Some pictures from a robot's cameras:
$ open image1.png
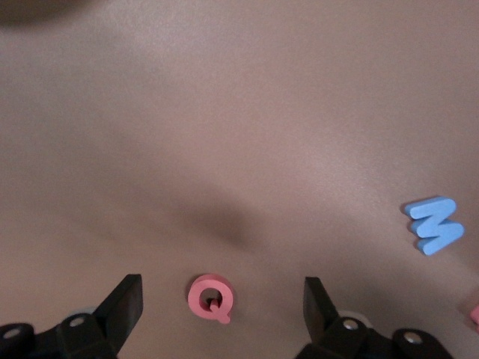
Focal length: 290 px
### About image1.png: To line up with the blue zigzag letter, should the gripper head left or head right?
Right.

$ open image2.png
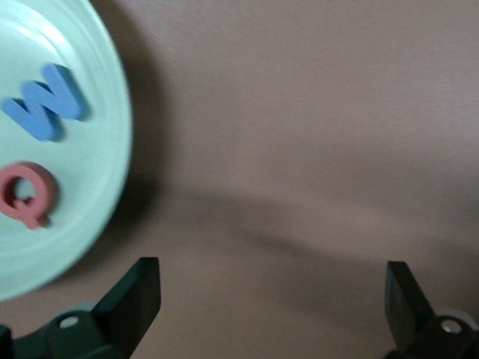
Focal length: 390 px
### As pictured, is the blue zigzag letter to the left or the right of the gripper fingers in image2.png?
Left.

